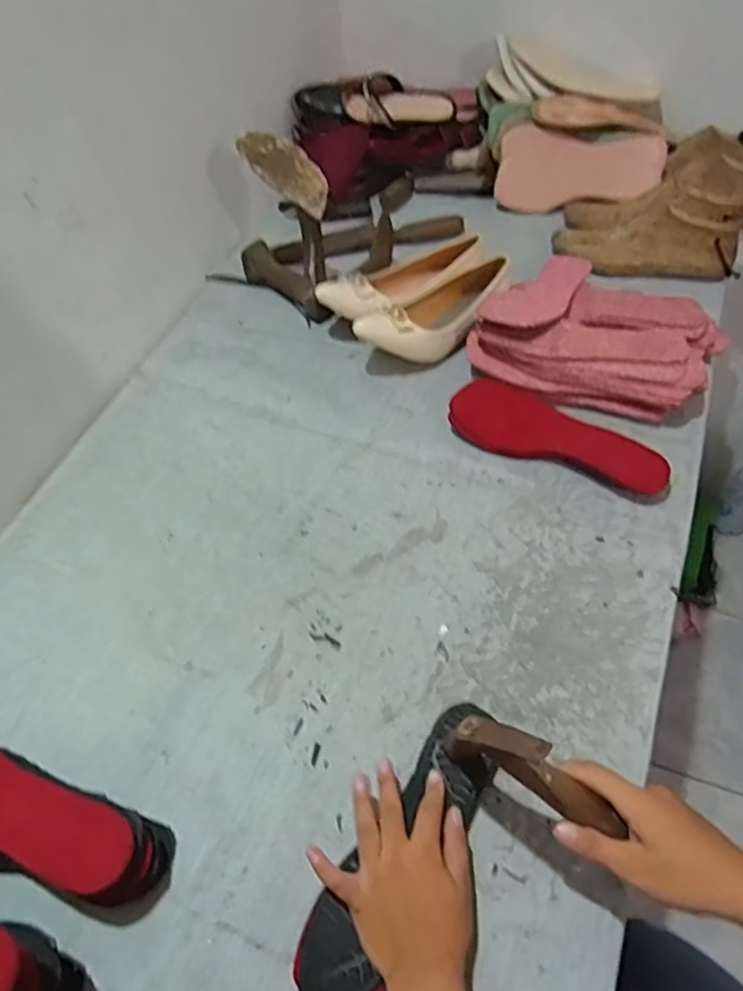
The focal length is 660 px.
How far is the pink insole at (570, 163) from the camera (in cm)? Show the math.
Edges: (497, 166), (660, 181)
Real size: about 24.8 cm
Size in the image = sqrt((660 - 497)^2 + (181 - 166)^2) = 164 px
Distance from the camera = focal length * real size / size in the image = 660 * 24.8 / 164 = 99.8 cm
